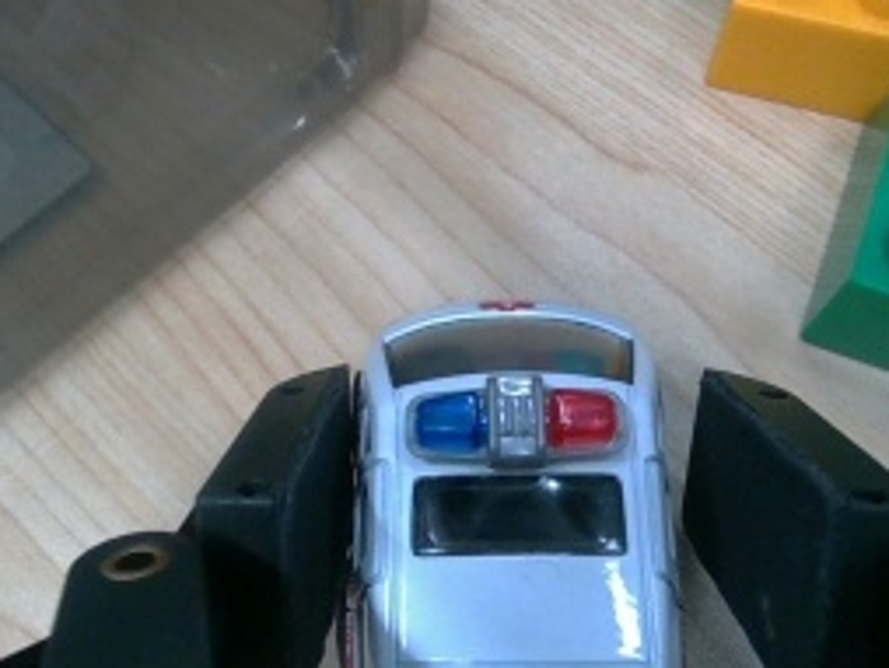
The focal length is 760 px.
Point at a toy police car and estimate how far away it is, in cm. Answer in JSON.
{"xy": [512, 561], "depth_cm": 7.6}
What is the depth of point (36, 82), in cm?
14.9
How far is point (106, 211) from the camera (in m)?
0.138
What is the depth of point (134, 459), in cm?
12.0
